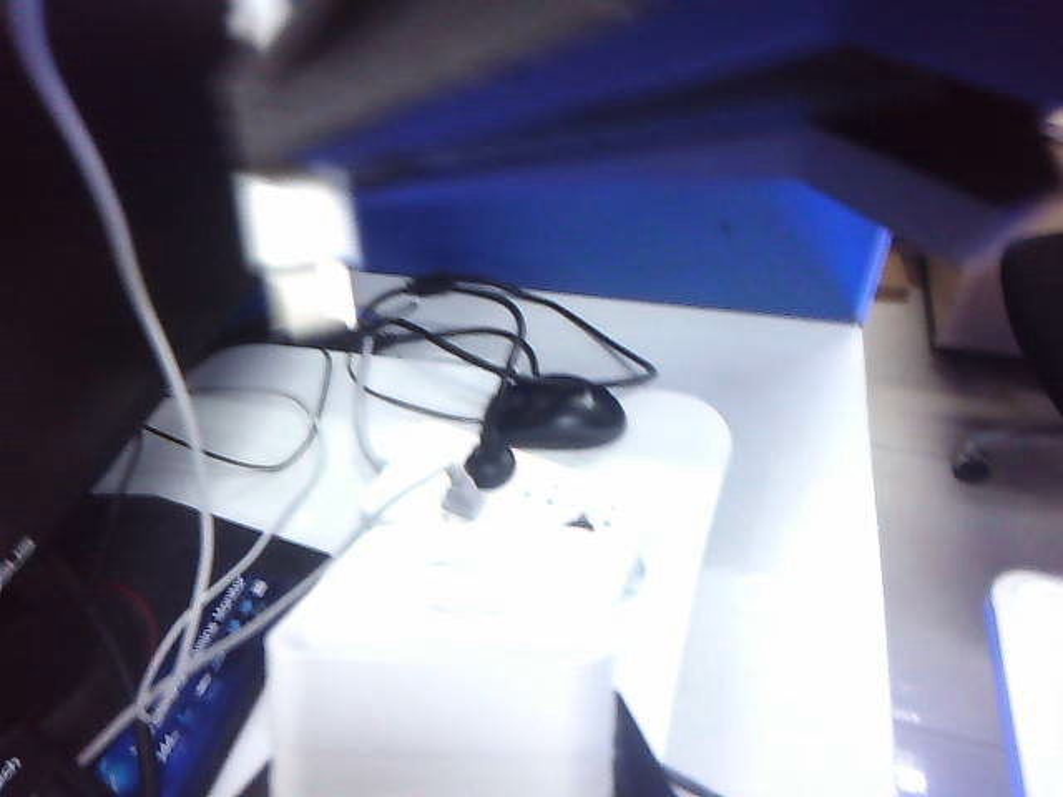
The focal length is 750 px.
1. How wide should I open the fingers to get around the black computer mouse near (558, 410)? Roughly is fine.
2 inches or so.
2. From the image, estimate how long the black computer mouse near (558, 410) really is. Roughly is fine.
around 4 inches
3. What distance separates the black computer mouse near (558, 410) from the camera? Roughly is fine.
The camera is 22 inches from the black computer mouse near (558, 410).
